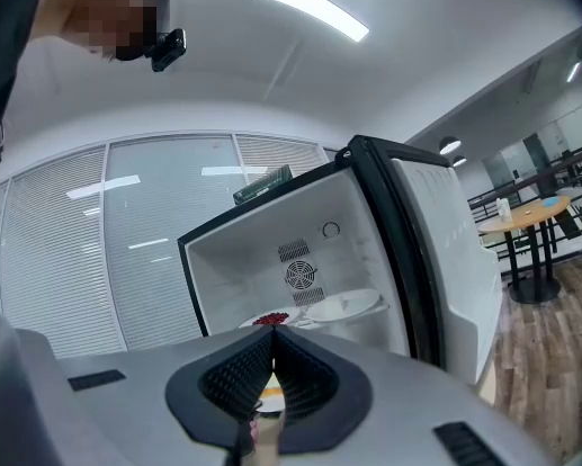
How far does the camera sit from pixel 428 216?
0.203 meters

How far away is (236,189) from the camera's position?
4.316ft

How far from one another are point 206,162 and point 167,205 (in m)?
0.495

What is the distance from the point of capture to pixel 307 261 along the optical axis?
473 millimetres

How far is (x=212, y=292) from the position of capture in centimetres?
36.6

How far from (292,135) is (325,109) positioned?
1213 mm

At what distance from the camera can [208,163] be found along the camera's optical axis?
1273 mm

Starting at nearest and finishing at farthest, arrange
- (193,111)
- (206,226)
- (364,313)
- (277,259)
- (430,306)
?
(430,306) → (364,313) → (206,226) → (277,259) → (193,111)

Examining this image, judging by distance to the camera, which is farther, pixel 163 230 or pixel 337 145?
pixel 337 145

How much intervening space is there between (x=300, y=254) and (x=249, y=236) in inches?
6.18

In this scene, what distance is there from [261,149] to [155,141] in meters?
0.974

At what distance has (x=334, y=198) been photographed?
32.4 centimetres

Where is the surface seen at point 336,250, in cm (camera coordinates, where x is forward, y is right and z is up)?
(45.6, 12.3, -4.7)

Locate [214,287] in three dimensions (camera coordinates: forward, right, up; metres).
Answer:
(0.379, -0.188, -0.134)

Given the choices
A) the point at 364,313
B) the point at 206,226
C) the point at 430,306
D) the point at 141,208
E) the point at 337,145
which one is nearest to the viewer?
the point at 430,306

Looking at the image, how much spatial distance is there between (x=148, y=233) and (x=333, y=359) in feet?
4.170

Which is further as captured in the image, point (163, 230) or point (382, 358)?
point (163, 230)

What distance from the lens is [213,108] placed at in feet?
4.816

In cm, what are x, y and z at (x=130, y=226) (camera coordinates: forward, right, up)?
(84.9, -105.9, 5.9)

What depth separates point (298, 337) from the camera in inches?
3.42

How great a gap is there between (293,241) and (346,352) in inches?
16.72

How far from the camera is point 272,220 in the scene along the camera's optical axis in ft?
1.179

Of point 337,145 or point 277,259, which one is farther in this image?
point 337,145
